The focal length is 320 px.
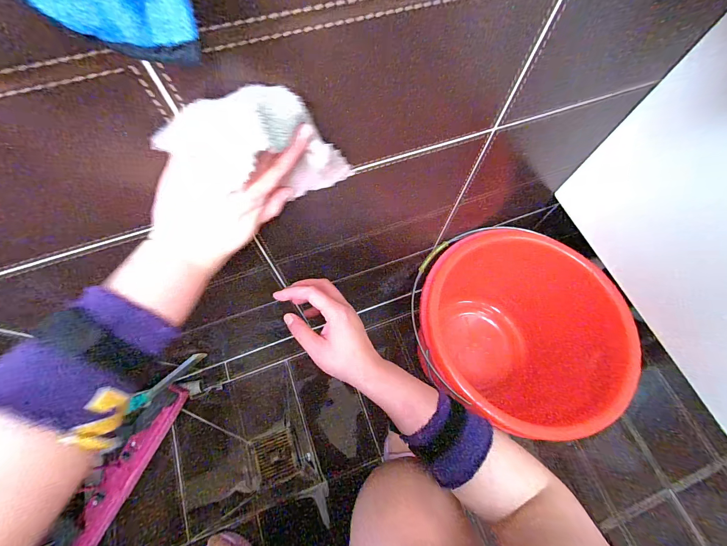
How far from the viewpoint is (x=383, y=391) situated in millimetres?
348

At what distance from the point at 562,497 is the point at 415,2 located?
43.5cm

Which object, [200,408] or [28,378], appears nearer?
[28,378]

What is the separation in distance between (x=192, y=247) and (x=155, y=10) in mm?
168

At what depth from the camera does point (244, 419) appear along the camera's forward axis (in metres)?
0.799

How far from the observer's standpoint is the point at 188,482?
738 millimetres

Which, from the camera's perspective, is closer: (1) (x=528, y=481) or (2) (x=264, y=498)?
(1) (x=528, y=481)

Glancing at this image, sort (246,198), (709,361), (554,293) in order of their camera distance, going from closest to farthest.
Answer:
(246,198) < (709,361) < (554,293)

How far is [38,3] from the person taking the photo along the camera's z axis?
0.440 ft

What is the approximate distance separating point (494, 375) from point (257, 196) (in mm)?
742

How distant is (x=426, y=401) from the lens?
1.140ft

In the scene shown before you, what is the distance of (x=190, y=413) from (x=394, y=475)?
2.059ft

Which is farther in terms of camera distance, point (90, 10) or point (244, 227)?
point (244, 227)

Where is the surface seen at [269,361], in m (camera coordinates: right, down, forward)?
(-0.247, 0.233, 0.832)

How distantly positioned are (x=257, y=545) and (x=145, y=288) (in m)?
0.740

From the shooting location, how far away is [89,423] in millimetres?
198

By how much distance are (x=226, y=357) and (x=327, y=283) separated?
56.3 cm

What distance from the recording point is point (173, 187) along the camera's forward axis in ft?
0.817

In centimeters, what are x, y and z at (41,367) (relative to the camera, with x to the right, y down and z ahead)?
(-19.7, 5.8, 19.3)

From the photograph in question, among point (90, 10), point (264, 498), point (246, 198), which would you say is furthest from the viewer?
point (264, 498)

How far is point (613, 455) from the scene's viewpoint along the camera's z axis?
0.704 m

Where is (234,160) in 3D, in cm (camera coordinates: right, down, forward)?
(-9.5, -8.2, 23.1)

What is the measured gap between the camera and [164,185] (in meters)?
0.248
